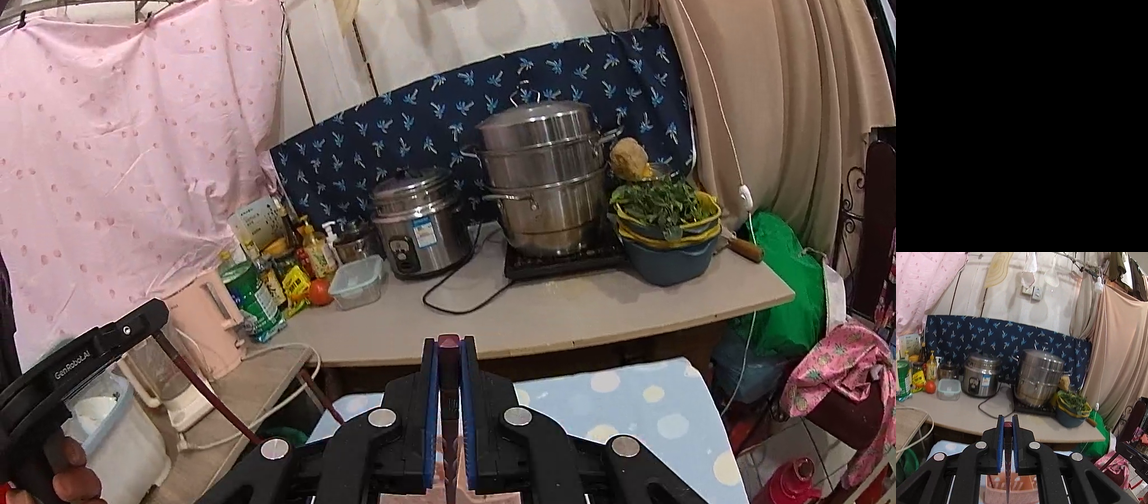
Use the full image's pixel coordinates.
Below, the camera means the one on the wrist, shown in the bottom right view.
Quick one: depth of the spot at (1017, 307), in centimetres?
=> The spot at (1017, 307) is at a depth of 106.6 centimetres.
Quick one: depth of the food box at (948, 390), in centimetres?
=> The food box at (948, 390) is at a depth of 71.2 centimetres.
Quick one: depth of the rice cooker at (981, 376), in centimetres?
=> The rice cooker at (981, 376) is at a depth of 79.5 centimetres.
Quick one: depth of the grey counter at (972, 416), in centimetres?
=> The grey counter at (972, 416) is at a depth of 65.9 centimetres.
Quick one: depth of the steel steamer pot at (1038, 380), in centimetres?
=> The steel steamer pot at (1038, 380) is at a depth of 76.9 centimetres.
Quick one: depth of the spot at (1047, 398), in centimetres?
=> The spot at (1047, 398) is at a depth of 84.0 centimetres.
